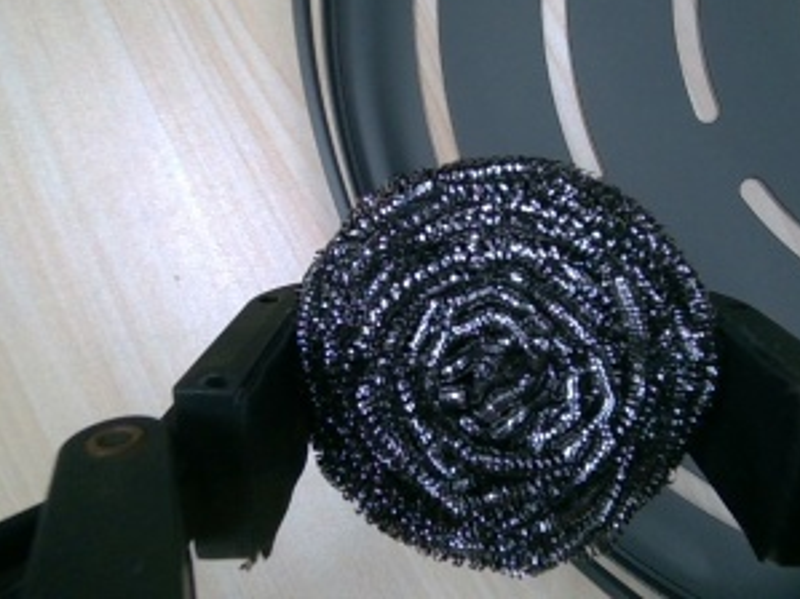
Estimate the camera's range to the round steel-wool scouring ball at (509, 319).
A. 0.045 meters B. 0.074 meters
B
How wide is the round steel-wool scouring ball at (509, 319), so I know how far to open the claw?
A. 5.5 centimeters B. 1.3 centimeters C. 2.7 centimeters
A
